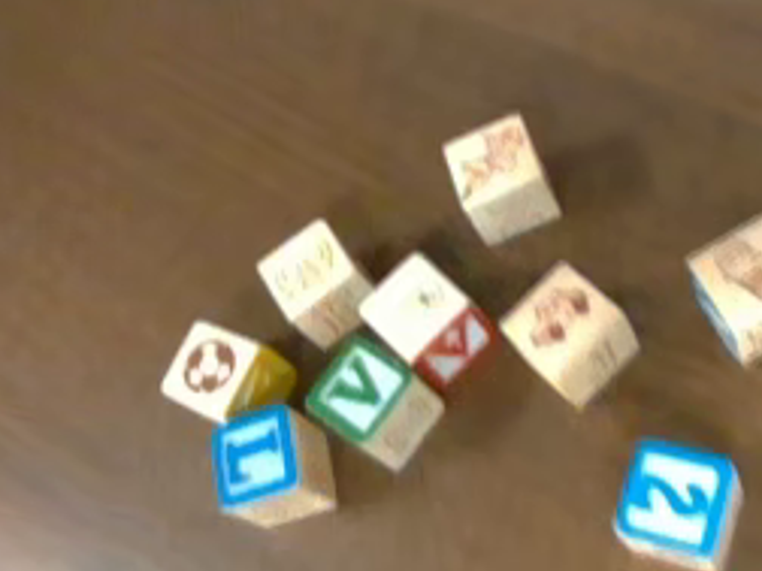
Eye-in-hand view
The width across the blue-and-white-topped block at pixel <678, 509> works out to 1.3 inches.
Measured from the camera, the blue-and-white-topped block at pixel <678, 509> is 11.3 inches away.
